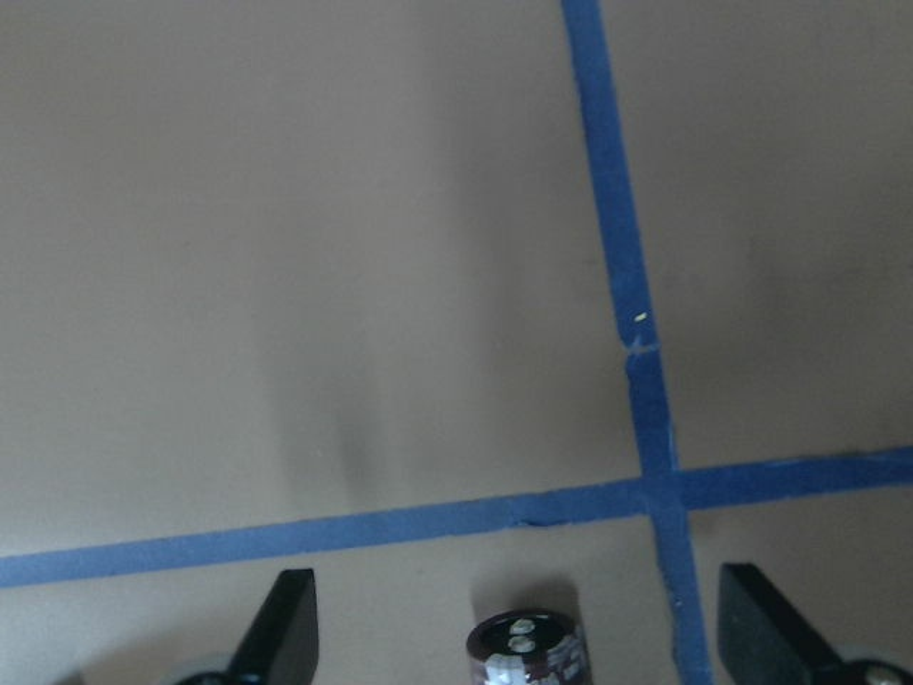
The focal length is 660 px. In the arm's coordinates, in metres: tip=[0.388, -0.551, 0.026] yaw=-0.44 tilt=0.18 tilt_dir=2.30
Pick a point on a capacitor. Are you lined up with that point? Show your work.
Capacitor: at (524, 645)
Where the gripper would land: (519, 546)
Error right in the image ≈ 0.003 m
Error up in the image ≈ -0.018 m
Image right, in the arm's axes = (cos(yaw), sin(yaw)) = (cos(-0.44), sin(-0.44)) = (0.905, -0.426)
Image up, in the arm's axes = (-sin(yaw), cos(yaw)) = (0.426, 0.905)
Move = error right × image right + error up × image up = 0.003 × (0.905, -0.426) + (-0.018) × (0.426, 0.905) = (-0.005, -0.018) m
Goal = tip + move = (0.388, -0.551) + (-0.005, -0.018) = (0.383, -0.569) m
Distance to move = √((-0.005)² + (-0.018)²) = 0.019 m
Lined up (within 0.02 m)? 0.019 < 0.02, so yes
